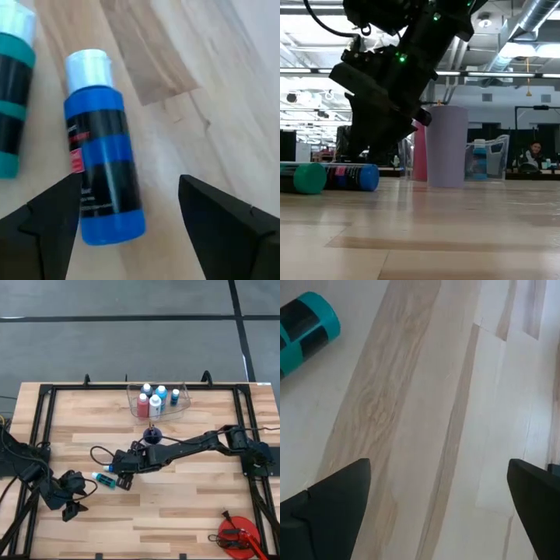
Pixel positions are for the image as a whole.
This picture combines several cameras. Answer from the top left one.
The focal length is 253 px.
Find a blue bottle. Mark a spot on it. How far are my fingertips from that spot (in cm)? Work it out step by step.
Where the fingertips would meet: at (130, 185), depth ≈ 10.9 cm
Blue bottle: at (103, 175), depth ≈ 11.9 cm
Forward = object depth - fingertip depth = 11.9 - 10.9 = 1.0 cm
Right of the fingertips ≈ -1.2 cm
Down from the fingertips ≈ -0.3 cm
Distance = sqrt(forward^2 + right^2 + down^2) = sqrt(1.0^2 + (-1.2)^2 + (-0.3)^2) = 1.6 cm
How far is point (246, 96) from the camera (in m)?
0.16
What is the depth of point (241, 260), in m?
0.07
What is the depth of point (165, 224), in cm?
14.5
